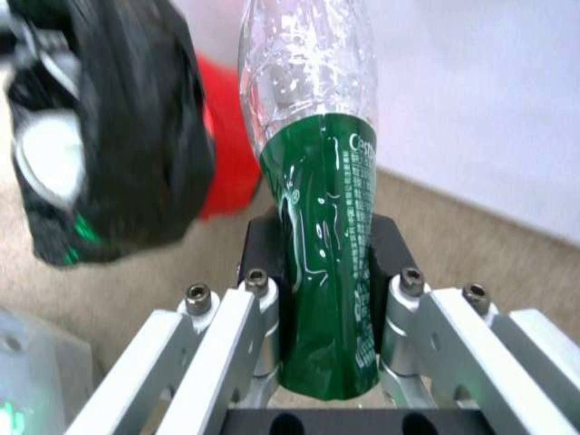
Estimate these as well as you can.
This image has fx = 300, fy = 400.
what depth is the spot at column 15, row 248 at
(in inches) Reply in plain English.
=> Seen from the camera, the spot at column 15, row 248 lies at a depth of 26.8 inches.
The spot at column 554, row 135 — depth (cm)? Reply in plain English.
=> Relative to the camera, the spot at column 554, row 135 sits at a depth of 33.1 centimetres.
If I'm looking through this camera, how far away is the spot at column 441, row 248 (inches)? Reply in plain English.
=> The spot at column 441, row 248 is at a depth of 19.4 inches.
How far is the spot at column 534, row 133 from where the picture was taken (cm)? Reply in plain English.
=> Looking through the camera, the spot at column 534, row 133 is about 34.0 centimetres away.
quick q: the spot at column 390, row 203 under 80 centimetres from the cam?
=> Yes.
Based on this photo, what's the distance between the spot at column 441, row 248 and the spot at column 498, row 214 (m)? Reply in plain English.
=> The distance of the spot at column 441, row 248 from the spot at column 498, row 214 is about 0.090 metres.
